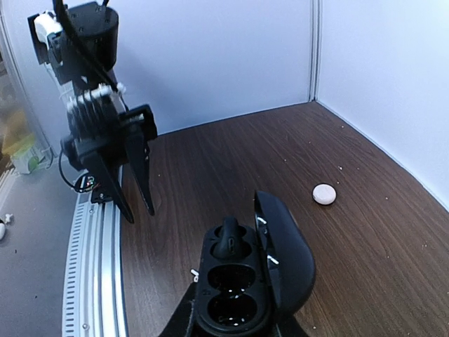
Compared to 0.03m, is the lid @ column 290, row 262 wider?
No.

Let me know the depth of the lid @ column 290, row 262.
Close to 0.065m.

